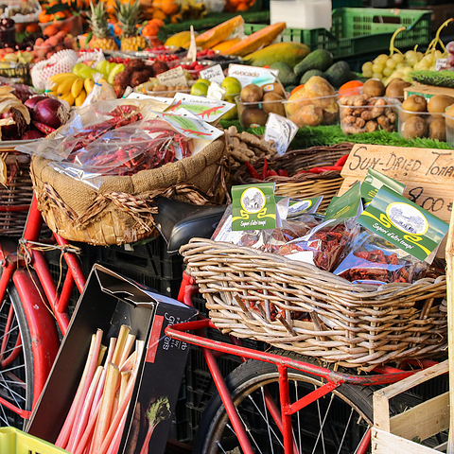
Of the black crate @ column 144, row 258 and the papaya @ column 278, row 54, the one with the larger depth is the papaya.
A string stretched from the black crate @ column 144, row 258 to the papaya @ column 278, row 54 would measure 119.3 centimeters.
